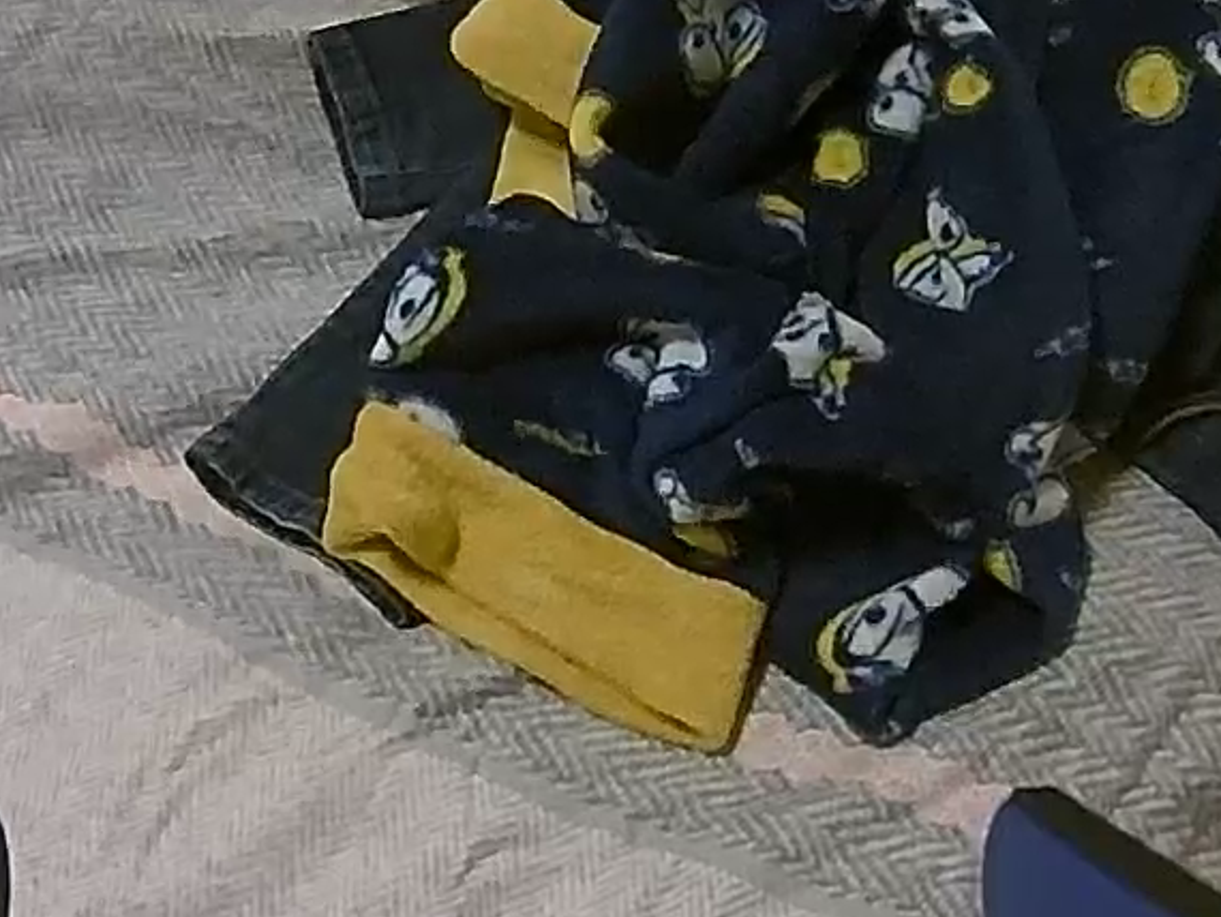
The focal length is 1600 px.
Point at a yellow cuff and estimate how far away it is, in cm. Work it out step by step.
Location: (641, 639)
Endpoints: (330, 476), (746, 692)
Size in pixels = sqrt((746 - 330)^2 + (692 - 476)^2) = 469 px
True size: about 15.1 cm
Depth = focal length * true size / size in pixels = 1600 * 15.1 / 469 = 51.5 cm
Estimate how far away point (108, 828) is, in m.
0.51
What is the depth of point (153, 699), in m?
0.54
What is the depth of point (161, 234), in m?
0.67
